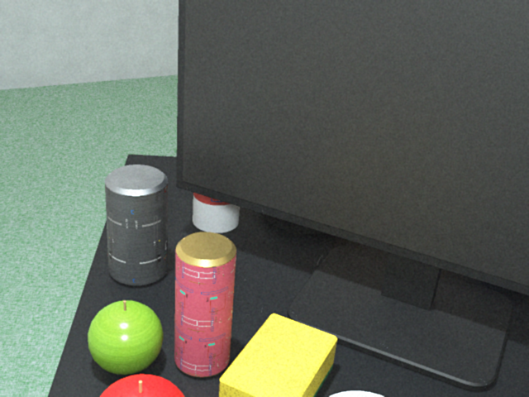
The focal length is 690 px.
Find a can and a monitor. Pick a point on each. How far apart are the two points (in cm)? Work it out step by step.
Can: at (136, 224), depth ≈ 72.3 cm
Monitor: at (374, 160), depth ≈ 69.3 cm
Gap across the image ≈ 25.2 cm
Depth gap = 72.3 − 69.3 = 3.0 cm
Total distance = √(gap across the image² + depth gap²) = √(25.2² + 3.0²) = 25.4 cm
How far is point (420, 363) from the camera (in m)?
0.68
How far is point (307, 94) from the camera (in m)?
0.69
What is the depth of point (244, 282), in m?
0.79
